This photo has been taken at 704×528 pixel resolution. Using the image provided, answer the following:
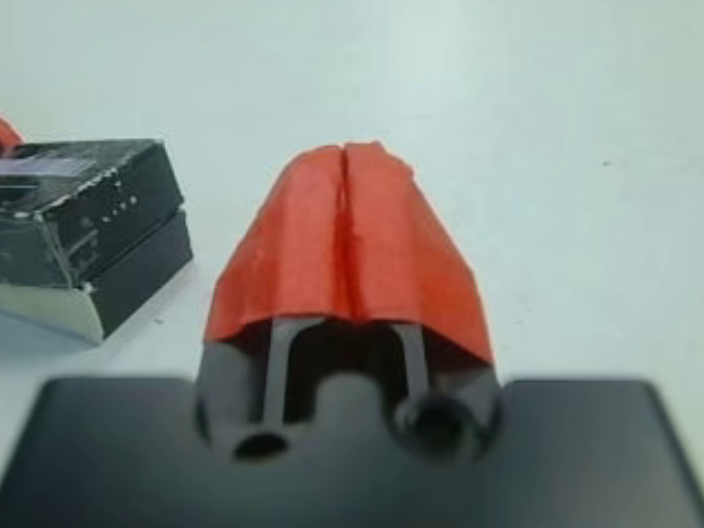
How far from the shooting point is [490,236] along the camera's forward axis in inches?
9.65

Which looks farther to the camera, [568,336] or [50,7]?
[50,7]

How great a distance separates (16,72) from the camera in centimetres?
41.0

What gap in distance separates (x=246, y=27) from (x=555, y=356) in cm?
35.9

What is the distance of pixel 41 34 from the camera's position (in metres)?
0.474

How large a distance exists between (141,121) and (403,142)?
0.452ft

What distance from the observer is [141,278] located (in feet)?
0.725

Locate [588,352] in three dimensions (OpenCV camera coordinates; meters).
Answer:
(0.068, 0.025, 0.196)

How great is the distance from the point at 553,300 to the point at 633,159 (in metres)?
0.107

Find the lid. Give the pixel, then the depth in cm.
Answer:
(43, 184), 20.7 cm

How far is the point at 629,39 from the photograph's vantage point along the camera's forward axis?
40.6cm

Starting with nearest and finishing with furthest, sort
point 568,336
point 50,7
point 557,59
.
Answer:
point 568,336
point 557,59
point 50,7

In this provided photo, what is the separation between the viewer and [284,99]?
35.4 cm

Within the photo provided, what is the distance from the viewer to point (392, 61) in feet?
1.293

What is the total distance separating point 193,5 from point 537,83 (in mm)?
300

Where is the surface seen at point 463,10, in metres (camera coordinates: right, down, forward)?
(0.081, -0.183, 0.473)

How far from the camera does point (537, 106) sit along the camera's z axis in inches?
13.19
